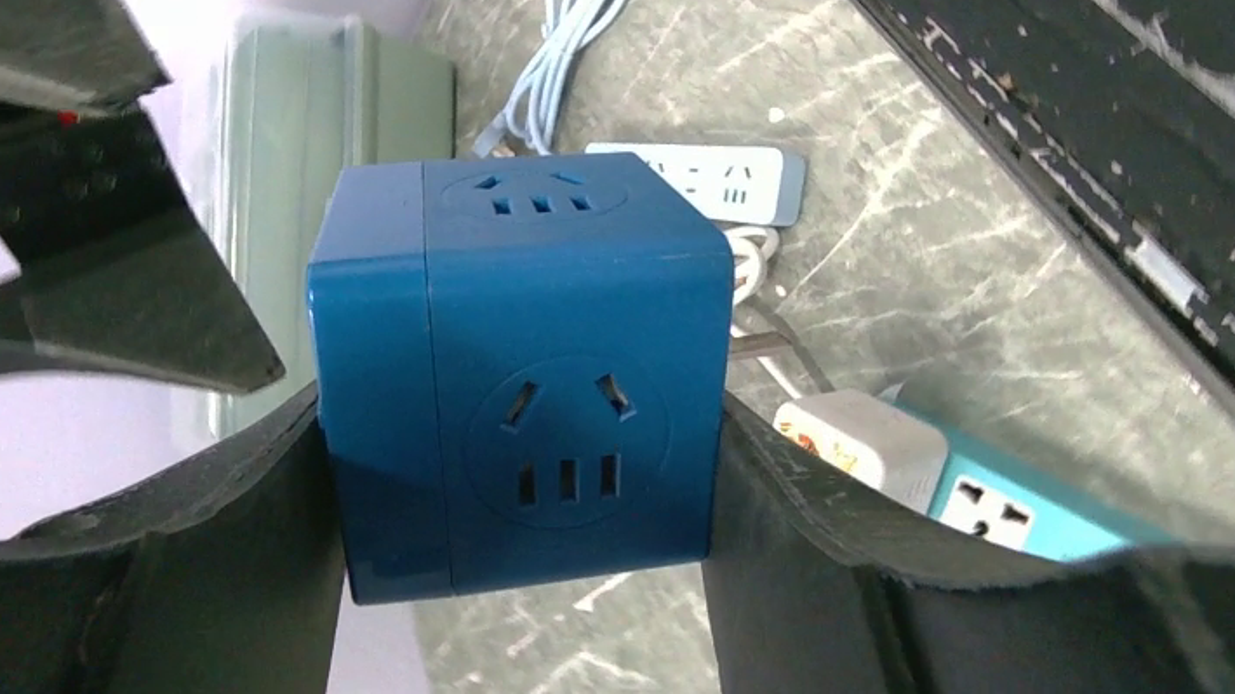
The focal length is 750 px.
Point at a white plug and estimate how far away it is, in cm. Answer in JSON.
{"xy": [861, 442], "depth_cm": 31.3}
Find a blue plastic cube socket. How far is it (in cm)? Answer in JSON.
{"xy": [531, 381], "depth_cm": 10.5}
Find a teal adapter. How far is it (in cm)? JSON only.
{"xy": [1004, 512], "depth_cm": 32.3}
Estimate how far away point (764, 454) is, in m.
0.10
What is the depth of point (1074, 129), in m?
0.34
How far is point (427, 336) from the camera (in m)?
0.10
